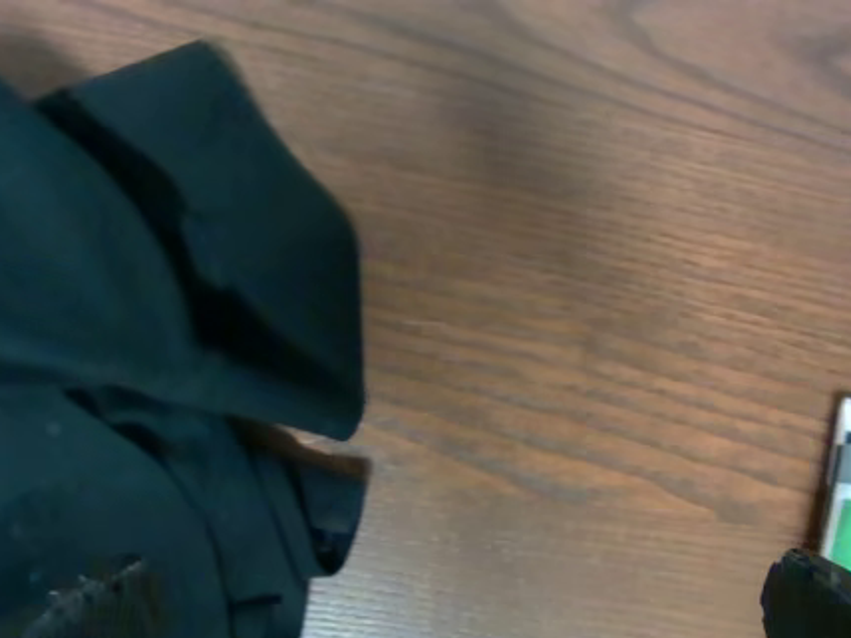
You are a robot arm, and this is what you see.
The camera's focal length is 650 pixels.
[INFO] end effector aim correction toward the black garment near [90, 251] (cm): 13.2 left, then 0.6 up
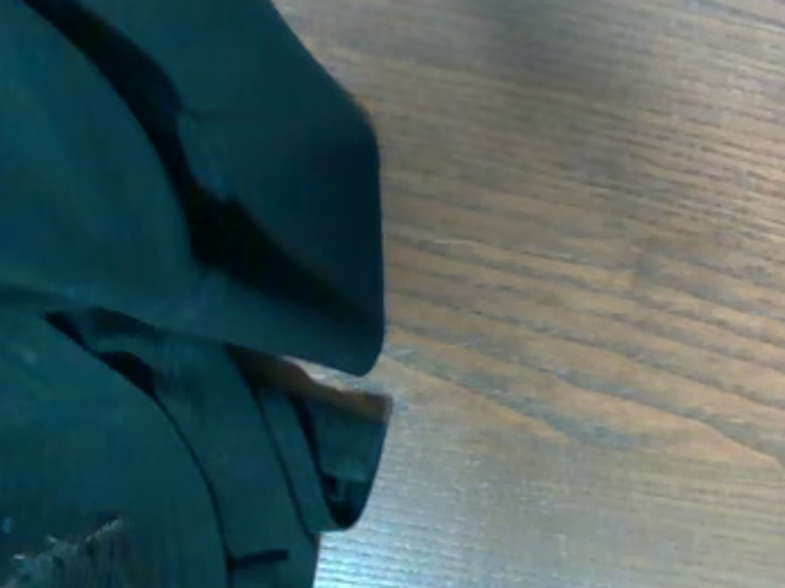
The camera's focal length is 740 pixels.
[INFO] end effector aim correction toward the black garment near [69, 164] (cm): 12.8 left, then 0.7 up
